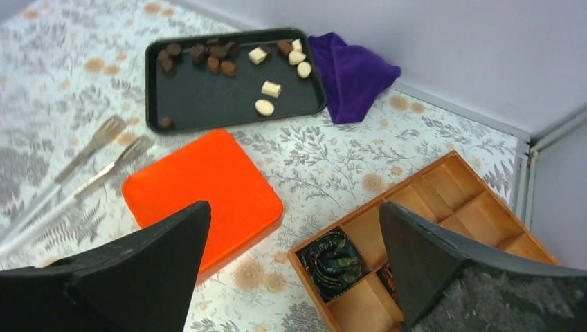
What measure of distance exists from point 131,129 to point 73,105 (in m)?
0.131

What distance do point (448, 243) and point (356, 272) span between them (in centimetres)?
33.5

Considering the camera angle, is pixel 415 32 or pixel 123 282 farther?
pixel 415 32

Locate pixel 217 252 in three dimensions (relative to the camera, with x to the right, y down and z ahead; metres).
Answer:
(-0.108, 0.115, 0.411)

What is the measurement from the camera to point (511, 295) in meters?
0.058

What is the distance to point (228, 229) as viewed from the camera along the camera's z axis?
426 mm

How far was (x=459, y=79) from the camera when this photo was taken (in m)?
0.611

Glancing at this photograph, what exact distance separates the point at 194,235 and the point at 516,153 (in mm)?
689

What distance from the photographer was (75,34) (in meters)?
0.650

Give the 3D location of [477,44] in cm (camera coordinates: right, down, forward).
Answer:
(32.7, -22.6, 53.7)

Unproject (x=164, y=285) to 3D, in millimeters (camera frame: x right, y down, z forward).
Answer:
(-43, 38, 97)

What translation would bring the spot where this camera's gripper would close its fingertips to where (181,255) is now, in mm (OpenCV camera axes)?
(-42, 14, -38)

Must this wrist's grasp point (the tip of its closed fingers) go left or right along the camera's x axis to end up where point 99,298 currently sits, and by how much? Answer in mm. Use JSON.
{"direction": "left", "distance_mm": 43}

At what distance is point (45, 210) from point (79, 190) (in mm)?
57

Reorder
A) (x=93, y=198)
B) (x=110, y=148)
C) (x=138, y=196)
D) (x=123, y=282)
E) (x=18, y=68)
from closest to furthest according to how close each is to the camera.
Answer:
(x=123, y=282) → (x=138, y=196) → (x=93, y=198) → (x=110, y=148) → (x=18, y=68)

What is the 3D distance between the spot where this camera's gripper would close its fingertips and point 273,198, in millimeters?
305

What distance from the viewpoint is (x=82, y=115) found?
0.561 metres

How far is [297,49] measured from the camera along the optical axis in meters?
0.651

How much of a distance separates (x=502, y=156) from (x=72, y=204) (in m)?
0.791

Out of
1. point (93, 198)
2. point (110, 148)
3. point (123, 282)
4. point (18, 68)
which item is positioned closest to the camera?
point (123, 282)

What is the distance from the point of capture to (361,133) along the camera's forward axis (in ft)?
1.944

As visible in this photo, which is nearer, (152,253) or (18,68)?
(152,253)

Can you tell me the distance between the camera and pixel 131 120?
0.565 m

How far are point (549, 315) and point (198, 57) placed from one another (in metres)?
0.672

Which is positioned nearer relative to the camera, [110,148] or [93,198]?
[93,198]

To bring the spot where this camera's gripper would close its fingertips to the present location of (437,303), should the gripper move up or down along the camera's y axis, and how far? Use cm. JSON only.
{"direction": "down", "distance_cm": 2.2}

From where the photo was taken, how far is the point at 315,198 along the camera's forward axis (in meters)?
0.523
